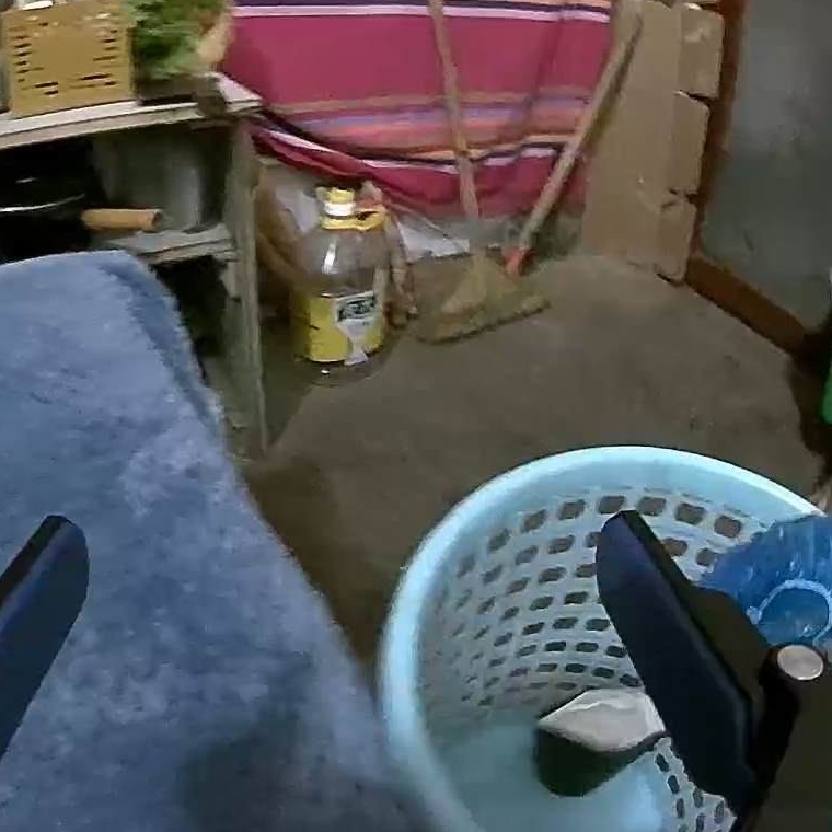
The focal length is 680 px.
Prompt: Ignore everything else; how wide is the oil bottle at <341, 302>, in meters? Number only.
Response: 0.156

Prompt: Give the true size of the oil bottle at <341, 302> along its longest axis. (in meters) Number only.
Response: 0.341

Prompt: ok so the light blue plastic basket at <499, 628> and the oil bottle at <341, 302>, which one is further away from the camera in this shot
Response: oil bottle

